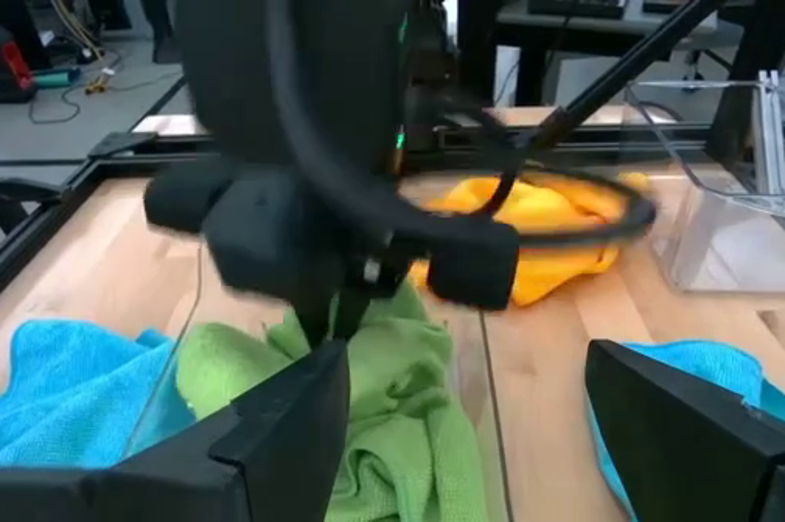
Where is the green towel at (408, 499) vertically in the frame compared to the blue towel at (62, 418), up or down? -> Down
Which direction, right or left, would a robot push the blue towel at (62, 418) to get it to the green towel at (408, 499)? -> Right
Does pushing the gripper 6 cm ahead make its fingertips undershoot the blue towel at (62, 418)? -> Yes
